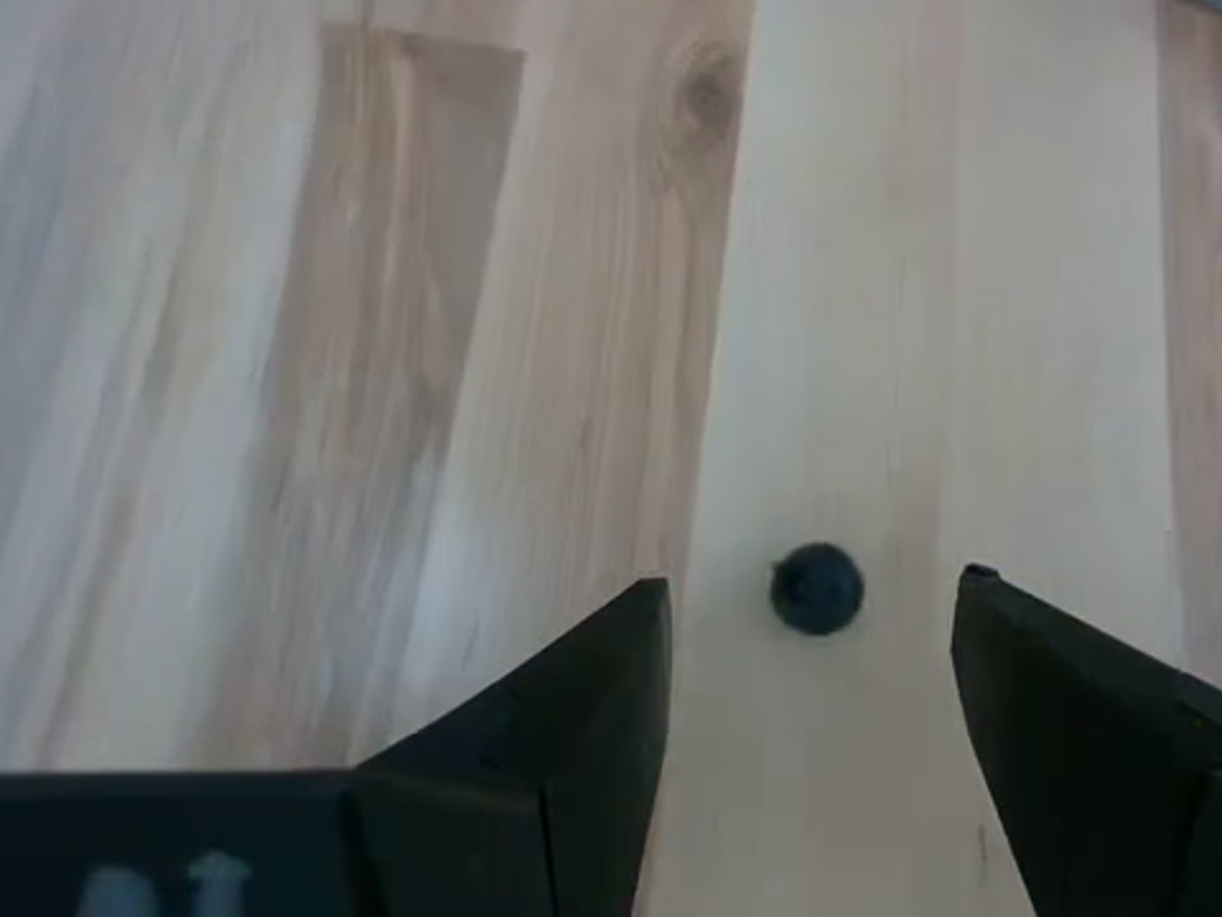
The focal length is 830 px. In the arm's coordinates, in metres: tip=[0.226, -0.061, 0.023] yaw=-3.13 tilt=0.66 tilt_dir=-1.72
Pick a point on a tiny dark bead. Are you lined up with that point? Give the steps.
Tiny dark bead: at (815, 592)
Going straight down, the gripper lands at: (767, 635)
Gap right in the picture ≈ 0.008 m
Gap up in the picture ≈ 0.007 m
Picture right, in the arm's axes = (cos(yaw), sin(yaw)) = (cos(-3.13), sin(-3.13)) = (-1.000, -0.012)
Picture up, in the arm's axes = (-sin(yaw), cos(yaw)) = (0.012, -1.000)
Move = gap right · picture right + gap up · picture up = 0.008 · (-1.000, -0.012) + 0.007 · (0.012, -1.000) = (-0.008, -0.007) m
Target = tip + move = (0.226, -0.061) + (-0.008, -0.007) = (0.218, -0.068) m
Length of the move = √((-0.008)² + (-0.007)²) = 0.011 m
Lined up (within 0.02 m)? 0.011 < 0.02, so yes
